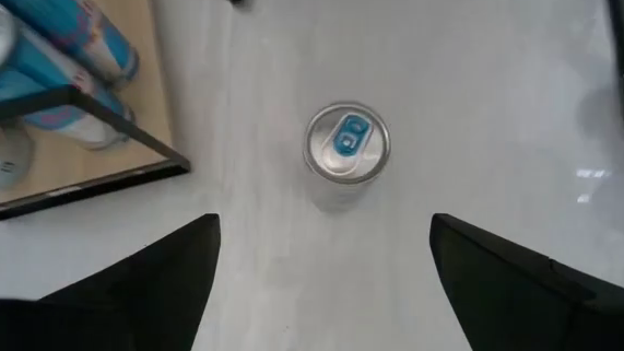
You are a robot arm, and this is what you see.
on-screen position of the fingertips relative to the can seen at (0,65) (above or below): below
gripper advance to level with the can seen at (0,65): 0.09 meters
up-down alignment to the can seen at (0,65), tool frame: up 0.04 meters
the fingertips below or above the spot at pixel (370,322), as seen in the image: above
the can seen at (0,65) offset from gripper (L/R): left 0.16 meters
